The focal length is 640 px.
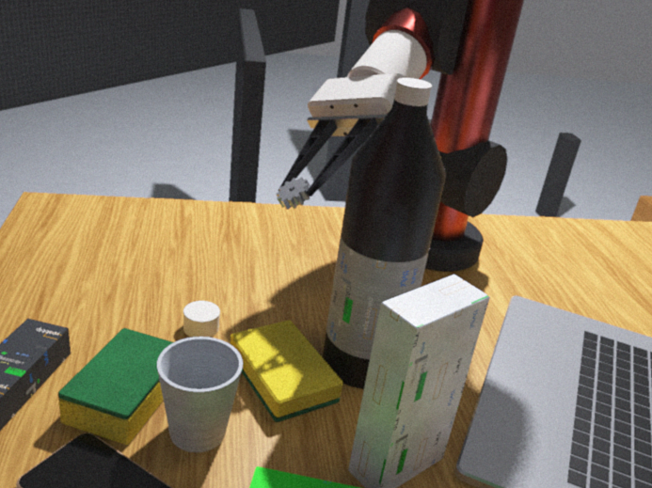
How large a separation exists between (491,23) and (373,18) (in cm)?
14.6

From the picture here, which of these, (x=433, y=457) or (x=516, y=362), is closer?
(x=433, y=457)

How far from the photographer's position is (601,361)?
0.741 metres

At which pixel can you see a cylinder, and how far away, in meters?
(201,319), 0.698 meters

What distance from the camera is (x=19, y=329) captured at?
0.630m

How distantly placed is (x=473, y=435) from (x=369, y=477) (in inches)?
4.84

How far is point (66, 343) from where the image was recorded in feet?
2.113

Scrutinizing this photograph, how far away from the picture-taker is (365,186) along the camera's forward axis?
571 mm

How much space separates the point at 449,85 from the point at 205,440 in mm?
525

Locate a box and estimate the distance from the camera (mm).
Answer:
[415, 381], 493 mm

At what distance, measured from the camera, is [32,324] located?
2.095ft

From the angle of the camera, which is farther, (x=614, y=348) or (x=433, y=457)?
(x=614, y=348)

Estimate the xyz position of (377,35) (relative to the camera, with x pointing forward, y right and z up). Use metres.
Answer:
(0.781, 0.063, 0.255)

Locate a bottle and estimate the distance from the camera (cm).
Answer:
(383, 228), 57.7 cm

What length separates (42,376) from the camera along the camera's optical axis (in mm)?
612

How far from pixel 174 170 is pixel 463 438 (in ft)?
7.276

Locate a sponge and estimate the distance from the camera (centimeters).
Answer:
(116, 387), 57.3 centimeters

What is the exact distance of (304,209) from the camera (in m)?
1.026

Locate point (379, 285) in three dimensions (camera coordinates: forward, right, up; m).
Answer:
(0.606, 0.051, -0.039)

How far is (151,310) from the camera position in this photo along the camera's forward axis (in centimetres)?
74.0

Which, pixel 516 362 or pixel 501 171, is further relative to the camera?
pixel 501 171
